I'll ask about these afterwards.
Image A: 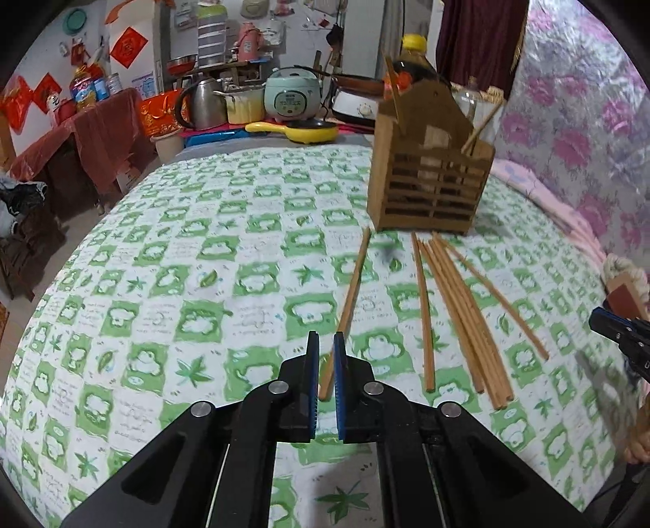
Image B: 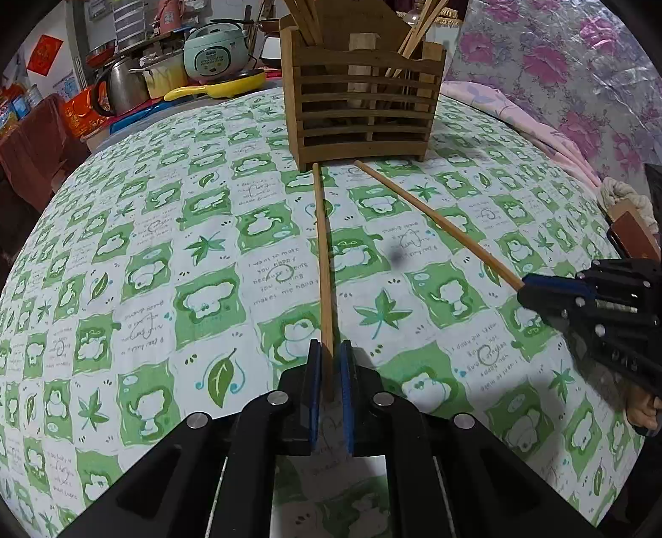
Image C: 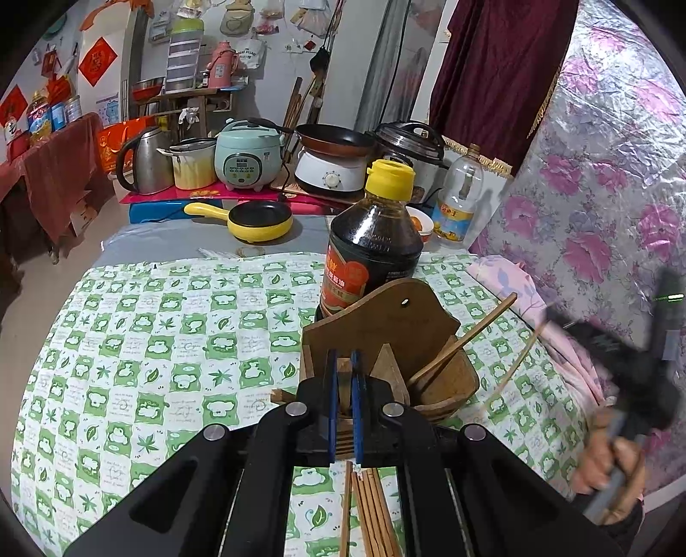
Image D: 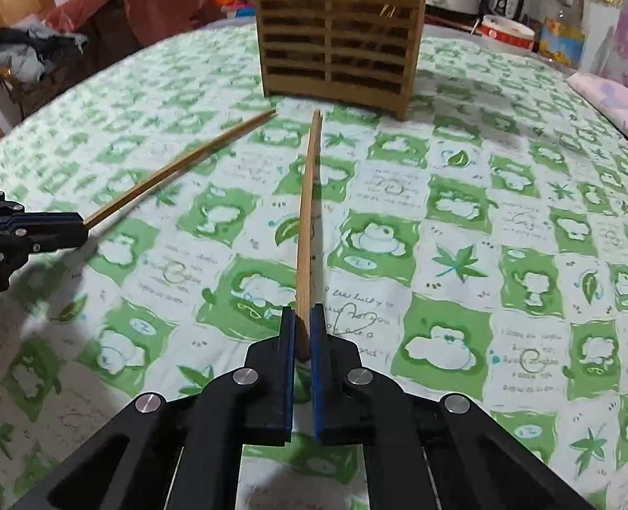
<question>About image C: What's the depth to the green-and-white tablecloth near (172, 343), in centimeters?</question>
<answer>31.1 cm.</answer>
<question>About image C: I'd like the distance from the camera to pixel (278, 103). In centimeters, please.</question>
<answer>172.3 cm.</answer>
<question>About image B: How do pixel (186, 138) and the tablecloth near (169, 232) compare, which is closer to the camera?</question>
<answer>The tablecloth near (169, 232).</answer>
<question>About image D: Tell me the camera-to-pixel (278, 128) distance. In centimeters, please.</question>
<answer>23.8 cm.</answer>
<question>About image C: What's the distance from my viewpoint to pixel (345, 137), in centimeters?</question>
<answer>76.5 cm.</answer>
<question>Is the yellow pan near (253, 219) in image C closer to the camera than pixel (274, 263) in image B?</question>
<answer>No.</answer>
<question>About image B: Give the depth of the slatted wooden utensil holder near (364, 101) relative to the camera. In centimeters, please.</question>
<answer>19.5 cm.</answer>
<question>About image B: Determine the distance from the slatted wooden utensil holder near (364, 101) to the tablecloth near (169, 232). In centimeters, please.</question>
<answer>19.8 cm.</answer>
